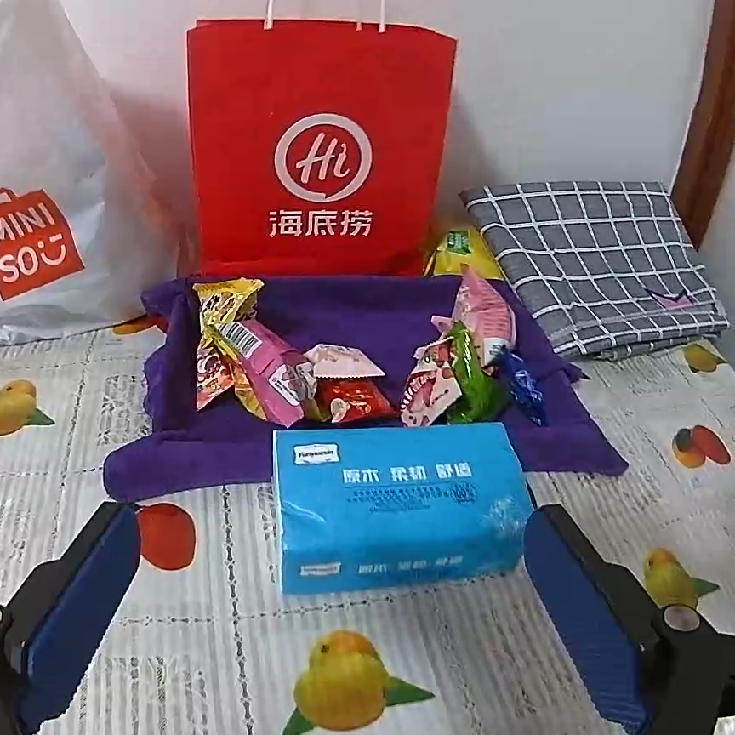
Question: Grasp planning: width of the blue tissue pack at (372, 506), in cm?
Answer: Roughly 9.7 cm.

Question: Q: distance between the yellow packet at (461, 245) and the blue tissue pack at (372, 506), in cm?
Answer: Just about 35.1 cm.

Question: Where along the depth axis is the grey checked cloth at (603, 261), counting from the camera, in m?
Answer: Its depth is about 0.553 m.

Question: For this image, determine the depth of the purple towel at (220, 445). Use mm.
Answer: Roughly 340 mm.

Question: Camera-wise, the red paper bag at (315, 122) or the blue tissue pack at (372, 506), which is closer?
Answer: The blue tissue pack, I think.

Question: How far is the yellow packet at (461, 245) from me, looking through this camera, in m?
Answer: Its depth is about 0.540 m.

